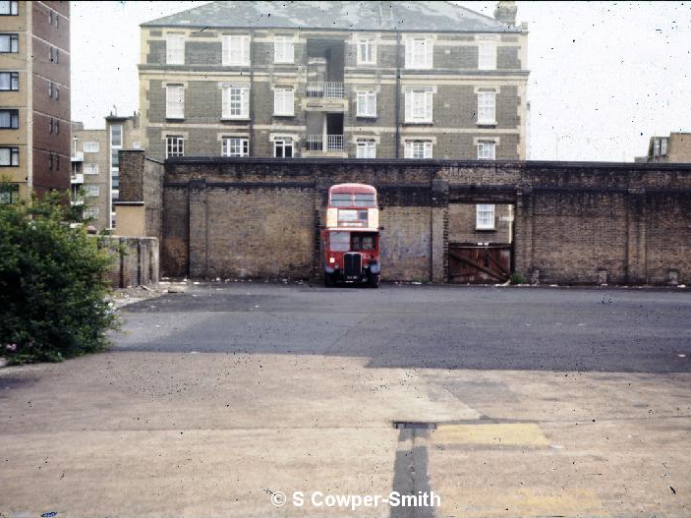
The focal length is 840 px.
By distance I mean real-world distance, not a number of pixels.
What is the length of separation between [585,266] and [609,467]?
32.3 metres

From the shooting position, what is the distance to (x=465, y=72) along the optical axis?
170 ft

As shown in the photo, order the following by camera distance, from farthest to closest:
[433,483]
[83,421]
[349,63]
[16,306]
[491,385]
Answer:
[349,63], [16,306], [491,385], [83,421], [433,483]

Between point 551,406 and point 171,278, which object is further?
point 171,278

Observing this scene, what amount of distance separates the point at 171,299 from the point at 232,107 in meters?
29.0

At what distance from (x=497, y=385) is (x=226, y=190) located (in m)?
28.7

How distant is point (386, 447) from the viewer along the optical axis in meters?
7.03

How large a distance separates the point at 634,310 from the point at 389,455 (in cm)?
1797

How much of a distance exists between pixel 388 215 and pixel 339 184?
8.48ft

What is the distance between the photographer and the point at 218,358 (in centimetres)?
1254

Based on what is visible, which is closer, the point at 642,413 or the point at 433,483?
the point at 433,483

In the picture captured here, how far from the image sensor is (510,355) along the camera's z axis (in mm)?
13170

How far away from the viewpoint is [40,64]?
59.3 metres

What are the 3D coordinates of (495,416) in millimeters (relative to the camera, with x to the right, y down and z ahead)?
(1509, 1578, 8457)

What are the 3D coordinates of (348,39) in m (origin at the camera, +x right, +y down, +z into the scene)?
(0.18, -13.52, 52.13)

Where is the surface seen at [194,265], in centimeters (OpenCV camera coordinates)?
(-673, 31, 3766)

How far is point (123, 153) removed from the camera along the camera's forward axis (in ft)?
115

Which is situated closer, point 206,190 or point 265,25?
point 206,190

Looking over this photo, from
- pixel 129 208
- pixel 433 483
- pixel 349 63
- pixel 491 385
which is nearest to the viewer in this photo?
pixel 433 483

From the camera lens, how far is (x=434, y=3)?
179 ft

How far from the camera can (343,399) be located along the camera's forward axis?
9314 mm

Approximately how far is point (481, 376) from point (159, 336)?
6790 mm

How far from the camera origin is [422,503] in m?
5.54
